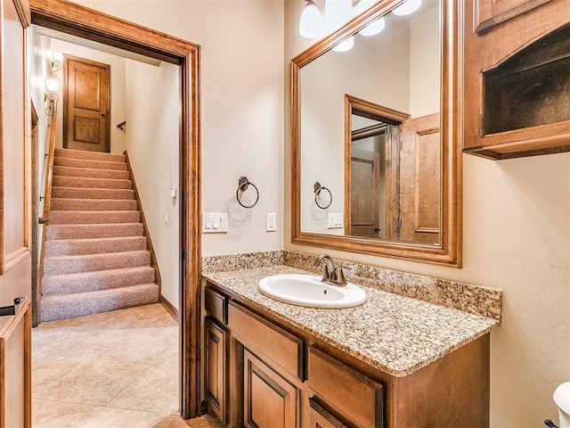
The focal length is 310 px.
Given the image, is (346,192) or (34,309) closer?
(346,192)

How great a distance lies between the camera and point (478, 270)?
1.12 meters

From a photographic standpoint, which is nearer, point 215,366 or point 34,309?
point 215,366

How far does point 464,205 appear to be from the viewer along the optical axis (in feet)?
3.81

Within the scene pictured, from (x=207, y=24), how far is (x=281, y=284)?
1.57m

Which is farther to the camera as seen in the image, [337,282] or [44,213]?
[44,213]

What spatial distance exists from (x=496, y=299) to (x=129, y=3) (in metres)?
2.11

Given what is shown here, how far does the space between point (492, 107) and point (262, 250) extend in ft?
4.82

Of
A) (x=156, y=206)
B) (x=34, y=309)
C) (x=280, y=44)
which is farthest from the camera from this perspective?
(x=156, y=206)

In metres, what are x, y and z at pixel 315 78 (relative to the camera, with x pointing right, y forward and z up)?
(0.19, 1.91, 0.84)

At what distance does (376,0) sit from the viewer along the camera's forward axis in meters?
1.48

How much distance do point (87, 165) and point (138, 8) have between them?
4.40 m

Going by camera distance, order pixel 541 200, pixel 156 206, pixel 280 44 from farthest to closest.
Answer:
pixel 156 206, pixel 280 44, pixel 541 200

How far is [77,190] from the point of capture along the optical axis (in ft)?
15.0

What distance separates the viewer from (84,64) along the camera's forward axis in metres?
5.98

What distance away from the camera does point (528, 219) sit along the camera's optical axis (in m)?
1.00

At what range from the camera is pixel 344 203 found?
178cm

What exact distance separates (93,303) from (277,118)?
299 centimetres

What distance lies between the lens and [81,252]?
389cm

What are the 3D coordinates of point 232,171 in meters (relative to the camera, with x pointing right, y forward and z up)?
(-0.32, 1.91, 0.26)

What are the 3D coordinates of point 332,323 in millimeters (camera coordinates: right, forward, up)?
(159, 1026, -365)

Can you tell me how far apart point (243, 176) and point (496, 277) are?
1.40 m

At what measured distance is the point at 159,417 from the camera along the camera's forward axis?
179 centimetres
